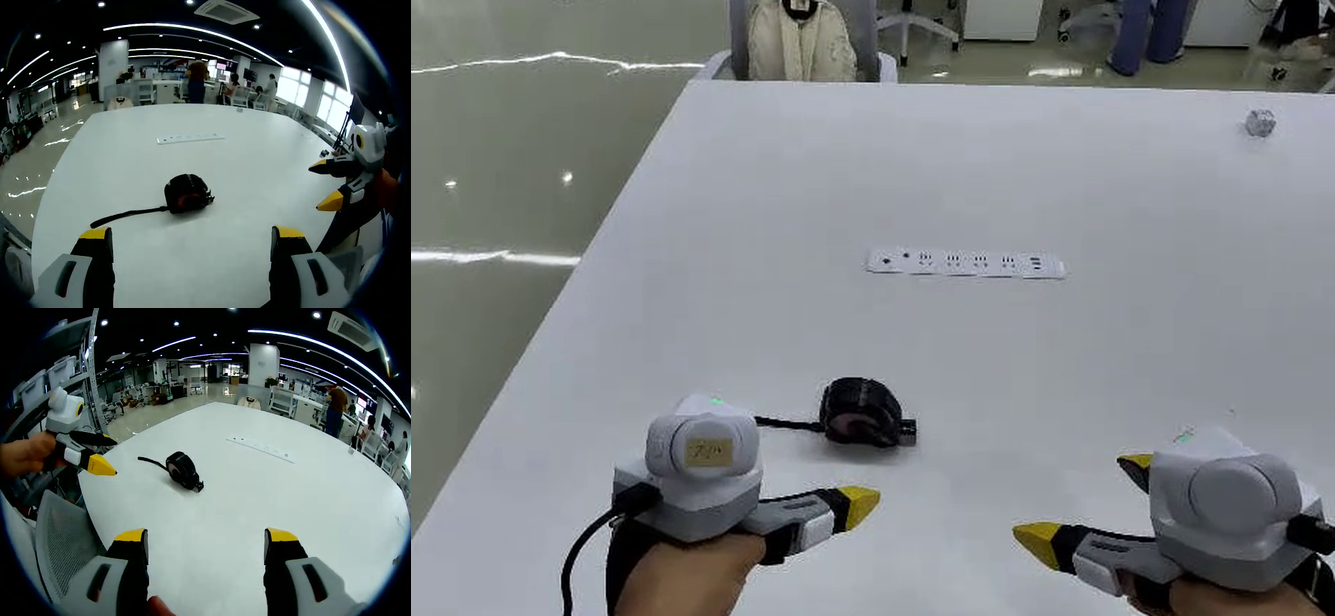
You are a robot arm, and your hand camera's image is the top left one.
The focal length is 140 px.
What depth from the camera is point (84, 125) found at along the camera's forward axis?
58.0 centimetres

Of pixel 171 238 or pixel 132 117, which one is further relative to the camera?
pixel 132 117

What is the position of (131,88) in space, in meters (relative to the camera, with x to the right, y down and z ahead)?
(-0.756, -0.838, 1.259)

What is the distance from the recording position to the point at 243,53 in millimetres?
4135

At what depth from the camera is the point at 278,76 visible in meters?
4.13

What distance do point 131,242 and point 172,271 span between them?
0.09 metres

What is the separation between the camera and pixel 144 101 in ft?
7.93

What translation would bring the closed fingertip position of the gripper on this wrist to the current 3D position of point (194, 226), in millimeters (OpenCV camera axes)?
(-9, 74, 145)

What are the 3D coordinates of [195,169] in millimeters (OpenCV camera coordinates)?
(-6, 22, 402)

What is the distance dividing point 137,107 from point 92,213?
2.723 ft

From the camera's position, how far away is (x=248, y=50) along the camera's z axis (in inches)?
149.68

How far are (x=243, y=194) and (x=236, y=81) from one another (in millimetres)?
3042

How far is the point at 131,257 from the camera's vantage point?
18.3 centimetres

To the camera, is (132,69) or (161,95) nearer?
(161,95)

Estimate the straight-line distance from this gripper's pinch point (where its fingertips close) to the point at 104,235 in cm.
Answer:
8.5

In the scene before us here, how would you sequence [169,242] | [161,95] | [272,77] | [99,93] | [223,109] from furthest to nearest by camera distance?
[99,93], [272,77], [161,95], [223,109], [169,242]

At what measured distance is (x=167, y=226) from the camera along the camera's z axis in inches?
9.87

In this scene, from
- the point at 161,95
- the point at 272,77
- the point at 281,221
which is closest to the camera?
the point at 281,221

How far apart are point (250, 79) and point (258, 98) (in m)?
0.97

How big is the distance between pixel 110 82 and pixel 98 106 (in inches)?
48.34

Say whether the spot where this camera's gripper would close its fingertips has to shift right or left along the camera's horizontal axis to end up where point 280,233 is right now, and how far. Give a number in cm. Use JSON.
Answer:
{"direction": "right", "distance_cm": 5.7}

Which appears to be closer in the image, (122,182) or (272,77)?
(122,182)

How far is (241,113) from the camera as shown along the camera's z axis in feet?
3.35

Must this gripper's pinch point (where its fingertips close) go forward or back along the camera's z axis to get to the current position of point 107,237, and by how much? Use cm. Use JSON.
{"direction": "back", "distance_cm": 4.2}

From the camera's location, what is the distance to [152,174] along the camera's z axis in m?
0.36

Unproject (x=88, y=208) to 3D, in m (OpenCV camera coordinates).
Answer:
(-0.264, 0.111, 0.236)

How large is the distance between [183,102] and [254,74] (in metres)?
2.44
